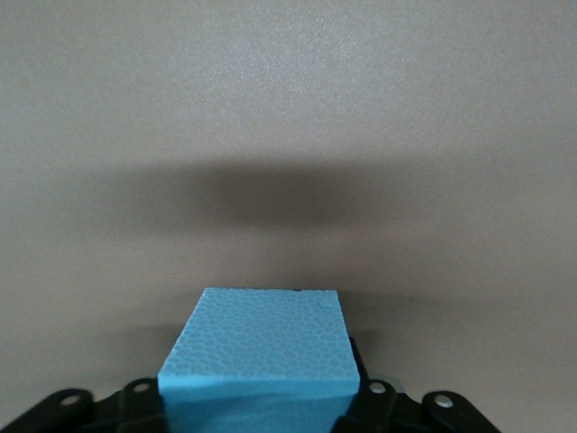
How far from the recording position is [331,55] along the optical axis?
0.127 meters

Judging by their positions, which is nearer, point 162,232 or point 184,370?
point 184,370

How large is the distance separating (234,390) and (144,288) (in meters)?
0.070

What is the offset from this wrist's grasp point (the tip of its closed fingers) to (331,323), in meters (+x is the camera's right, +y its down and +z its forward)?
(0.025, -0.023, -0.032)

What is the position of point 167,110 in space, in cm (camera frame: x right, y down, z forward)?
(-4.7, -4.2, 13.2)

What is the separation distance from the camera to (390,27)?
0.125 meters

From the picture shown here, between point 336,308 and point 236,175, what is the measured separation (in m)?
0.067

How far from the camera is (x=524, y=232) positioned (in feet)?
0.483

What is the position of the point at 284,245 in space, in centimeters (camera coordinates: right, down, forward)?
(-0.3, 1.1, 14.8)

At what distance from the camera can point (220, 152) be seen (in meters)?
0.137

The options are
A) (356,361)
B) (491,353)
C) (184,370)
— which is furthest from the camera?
(491,353)

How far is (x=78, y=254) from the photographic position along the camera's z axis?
148 millimetres

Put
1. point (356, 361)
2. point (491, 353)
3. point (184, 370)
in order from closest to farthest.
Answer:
point (184, 370) < point (356, 361) < point (491, 353)

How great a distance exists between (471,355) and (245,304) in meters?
0.110

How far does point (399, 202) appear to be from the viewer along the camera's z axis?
0.469ft

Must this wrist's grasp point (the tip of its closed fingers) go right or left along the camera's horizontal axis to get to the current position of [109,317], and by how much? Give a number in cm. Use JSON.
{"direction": "left", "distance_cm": 7.2}

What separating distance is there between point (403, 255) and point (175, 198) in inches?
3.87

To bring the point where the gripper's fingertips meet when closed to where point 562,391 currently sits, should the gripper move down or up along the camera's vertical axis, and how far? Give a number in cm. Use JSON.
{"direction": "down", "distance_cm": 2.2}

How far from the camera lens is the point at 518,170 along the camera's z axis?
0.458 ft

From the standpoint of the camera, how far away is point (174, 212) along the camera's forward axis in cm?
14.3

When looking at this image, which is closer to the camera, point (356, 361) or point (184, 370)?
point (184, 370)

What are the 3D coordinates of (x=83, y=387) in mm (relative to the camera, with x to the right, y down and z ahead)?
(-100, 81, 167)

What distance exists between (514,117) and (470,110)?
0.70 inches

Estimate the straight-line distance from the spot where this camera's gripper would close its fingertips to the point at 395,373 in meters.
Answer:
0.061

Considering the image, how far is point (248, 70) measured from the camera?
12.8 cm

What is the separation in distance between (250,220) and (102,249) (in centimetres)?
6.4

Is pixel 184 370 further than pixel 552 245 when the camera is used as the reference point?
No
